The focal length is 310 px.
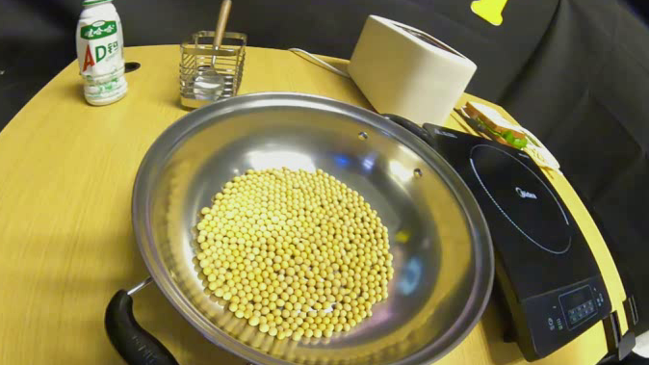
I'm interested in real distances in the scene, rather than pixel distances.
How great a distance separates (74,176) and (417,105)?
0.46m

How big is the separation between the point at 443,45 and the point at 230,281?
0.52m

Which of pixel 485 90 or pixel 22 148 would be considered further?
pixel 485 90

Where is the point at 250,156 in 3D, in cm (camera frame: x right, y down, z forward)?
(-6.2, -2.6, 26.3)

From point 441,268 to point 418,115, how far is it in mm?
311

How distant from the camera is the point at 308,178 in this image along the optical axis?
0.927 ft

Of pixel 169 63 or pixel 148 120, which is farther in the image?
pixel 169 63

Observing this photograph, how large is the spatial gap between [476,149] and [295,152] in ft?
0.91

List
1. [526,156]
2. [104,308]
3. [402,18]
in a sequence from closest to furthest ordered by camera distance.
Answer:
[104,308]
[526,156]
[402,18]

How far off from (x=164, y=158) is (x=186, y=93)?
8.60 inches

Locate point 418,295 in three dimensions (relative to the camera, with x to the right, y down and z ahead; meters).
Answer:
(0.075, 0.093, 0.216)

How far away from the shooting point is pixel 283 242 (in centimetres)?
22.8

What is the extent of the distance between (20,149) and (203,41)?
301 mm

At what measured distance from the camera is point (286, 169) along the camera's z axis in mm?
279

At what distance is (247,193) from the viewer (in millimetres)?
247

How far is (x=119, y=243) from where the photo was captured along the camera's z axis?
0.21 meters

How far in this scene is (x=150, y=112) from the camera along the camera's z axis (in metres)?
0.35

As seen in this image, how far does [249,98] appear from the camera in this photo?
249 mm

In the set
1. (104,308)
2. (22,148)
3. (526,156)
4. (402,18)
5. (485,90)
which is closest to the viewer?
(104,308)

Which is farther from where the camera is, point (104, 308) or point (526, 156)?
point (526, 156)

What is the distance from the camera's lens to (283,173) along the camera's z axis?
0.904 feet

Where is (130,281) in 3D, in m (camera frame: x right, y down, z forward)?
(-0.141, 0.079, 0.185)

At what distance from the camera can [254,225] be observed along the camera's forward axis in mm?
229
